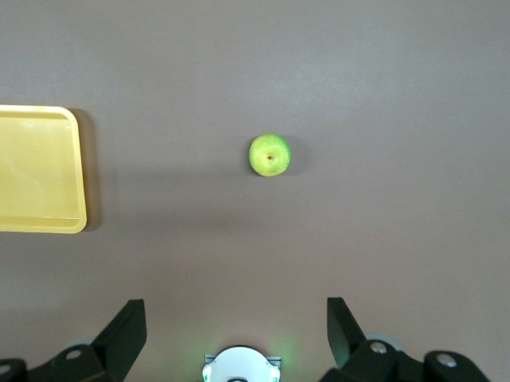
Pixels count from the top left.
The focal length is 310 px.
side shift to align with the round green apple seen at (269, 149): right 38 mm
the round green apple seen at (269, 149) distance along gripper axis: 415 mm
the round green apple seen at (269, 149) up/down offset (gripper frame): up 91 mm
